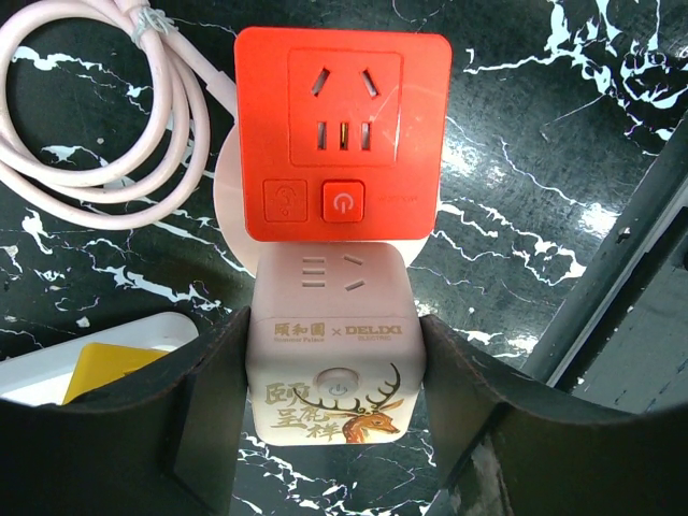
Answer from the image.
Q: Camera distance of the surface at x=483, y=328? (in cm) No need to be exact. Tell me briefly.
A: The range from the camera to the surface at x=483, y=328 is 26 centimeters.
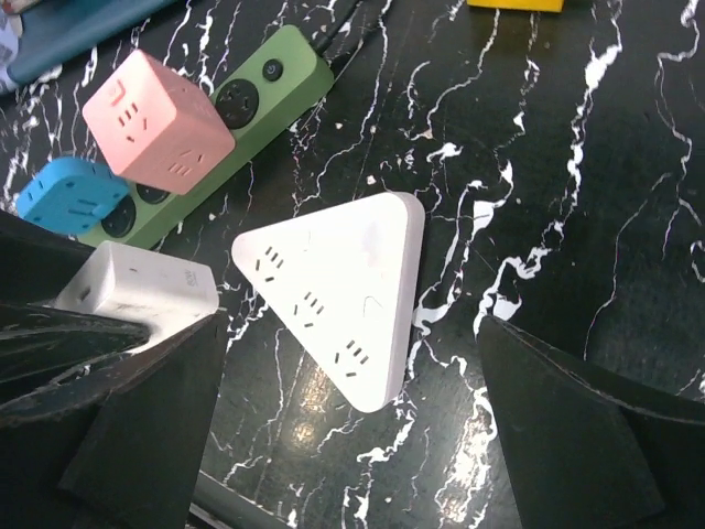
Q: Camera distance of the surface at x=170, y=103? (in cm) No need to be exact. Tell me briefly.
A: The range from the camera to the surface at x=170, y=103 is 25 centimeters.
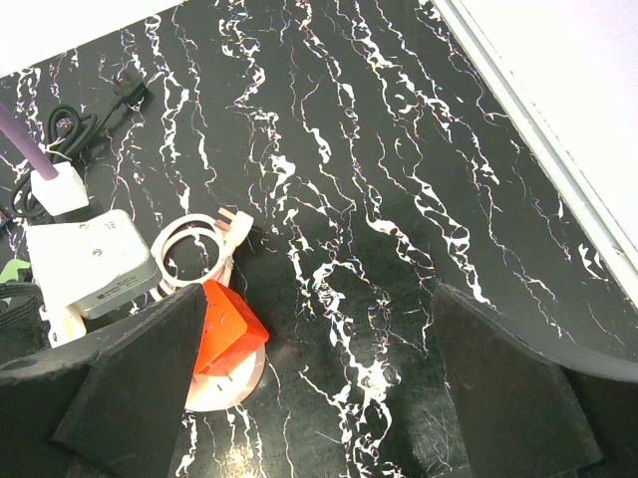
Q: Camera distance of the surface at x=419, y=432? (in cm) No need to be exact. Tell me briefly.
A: The range from the camera to the surface at x=419, y=432 is 35 centimeters.
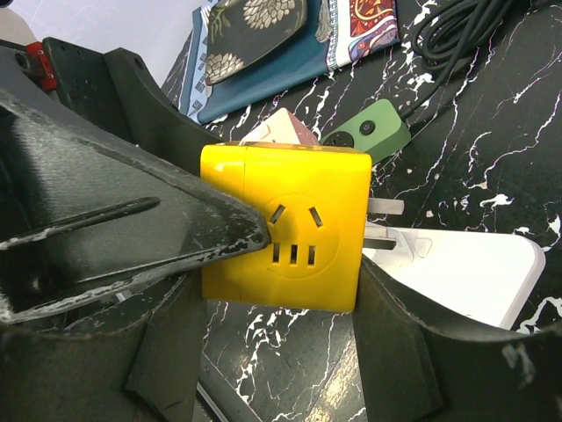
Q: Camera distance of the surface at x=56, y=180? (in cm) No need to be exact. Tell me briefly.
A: The range from the camera to the surface at x=56, y=180 is 10 centimeters.
